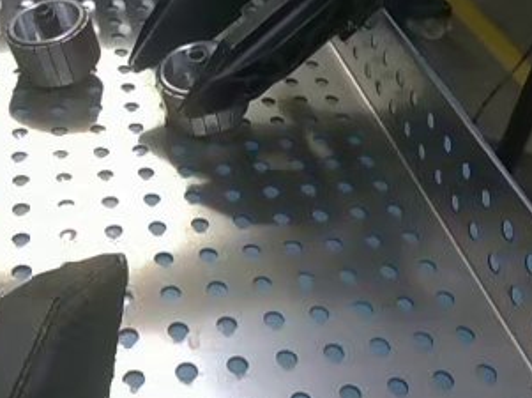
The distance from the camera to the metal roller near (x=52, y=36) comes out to 11.4 inches.
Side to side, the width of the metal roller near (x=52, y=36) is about 1.3 inches.
